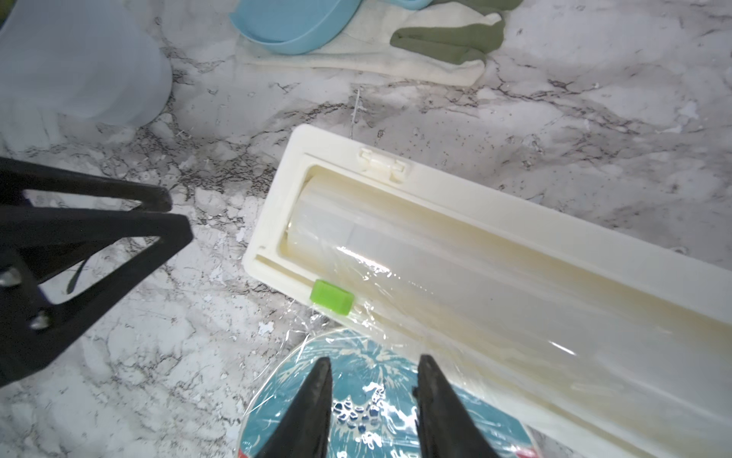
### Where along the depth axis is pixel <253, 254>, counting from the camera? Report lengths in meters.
roughly 0.159 metres

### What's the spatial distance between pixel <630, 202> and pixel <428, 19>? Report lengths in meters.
roughly 0.202 metres

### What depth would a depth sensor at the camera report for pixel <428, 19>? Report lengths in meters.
roughly 0.216 metres

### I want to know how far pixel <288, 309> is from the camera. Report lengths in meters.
roughly 0.225 metres

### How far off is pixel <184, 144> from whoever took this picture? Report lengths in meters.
roughly 0.271 metres

